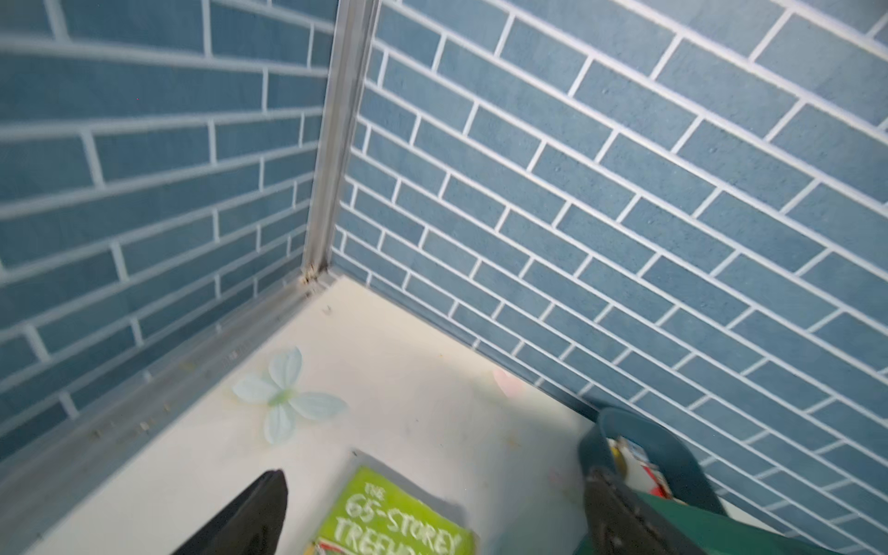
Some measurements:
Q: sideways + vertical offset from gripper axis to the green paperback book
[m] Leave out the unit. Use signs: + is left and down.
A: +0.049, +0.197
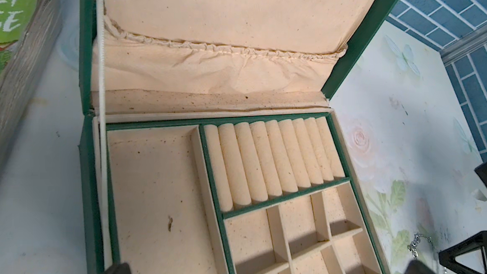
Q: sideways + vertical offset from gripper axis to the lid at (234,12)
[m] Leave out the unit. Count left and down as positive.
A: +0.022, -0.054
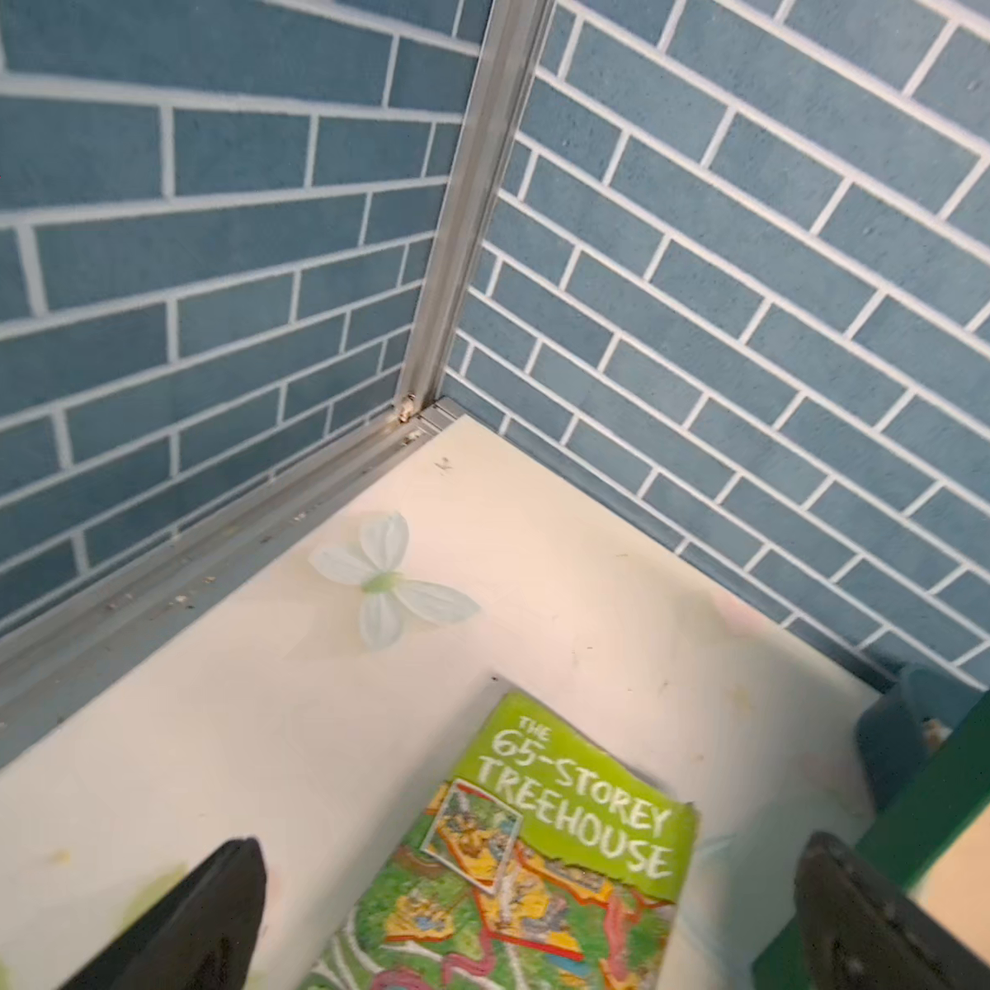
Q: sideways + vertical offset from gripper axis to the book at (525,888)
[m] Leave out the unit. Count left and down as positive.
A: +0.000, +0.170
